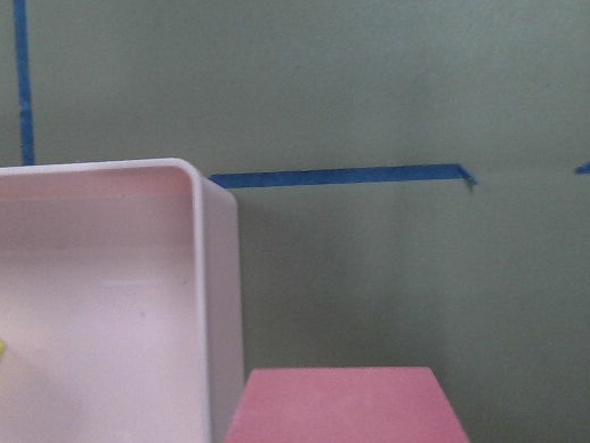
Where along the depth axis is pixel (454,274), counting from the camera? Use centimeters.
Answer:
Looks like 34.4 centimeters.
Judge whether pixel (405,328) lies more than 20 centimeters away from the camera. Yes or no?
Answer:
Yes.
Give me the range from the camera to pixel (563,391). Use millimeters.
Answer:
Close to 332 millimeters.
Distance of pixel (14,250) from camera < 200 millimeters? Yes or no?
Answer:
No.
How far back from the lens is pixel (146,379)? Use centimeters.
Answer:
Maybe 37.3 centimeters.
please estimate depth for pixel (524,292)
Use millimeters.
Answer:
337 millimeters.
